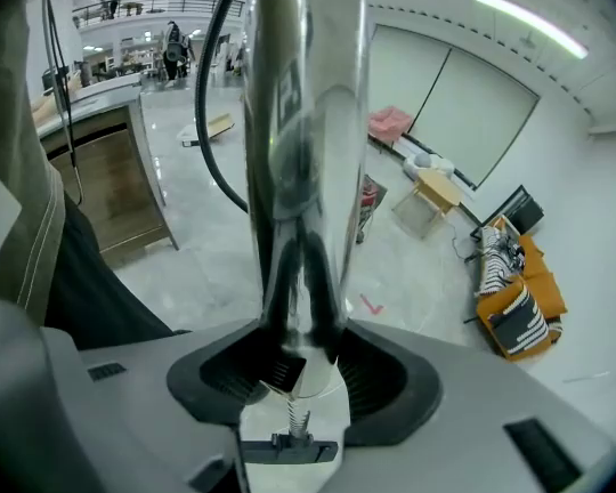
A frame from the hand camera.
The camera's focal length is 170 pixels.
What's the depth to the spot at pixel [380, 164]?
Approx. 250.3 centimeters.
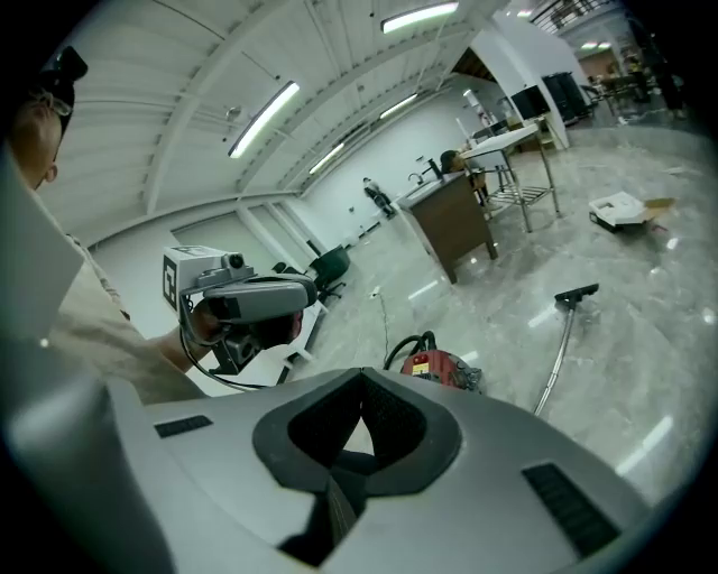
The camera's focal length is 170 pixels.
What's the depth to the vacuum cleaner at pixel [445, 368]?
Approx. 51.1 centimeters.
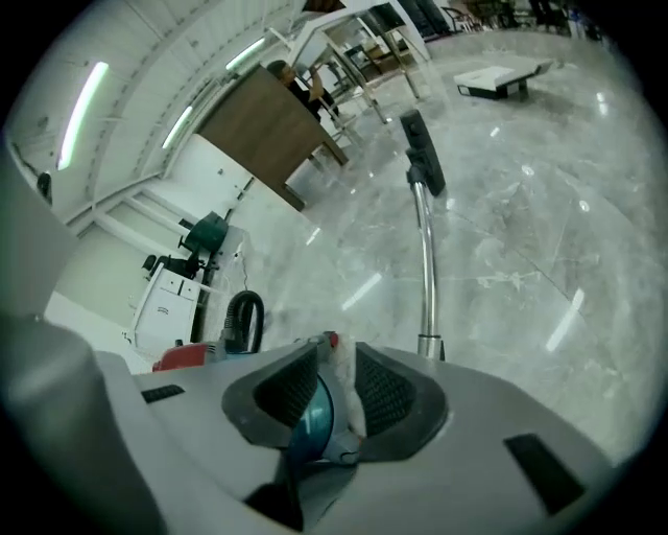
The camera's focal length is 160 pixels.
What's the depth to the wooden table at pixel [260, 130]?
Approx. 61.2 centimeters.
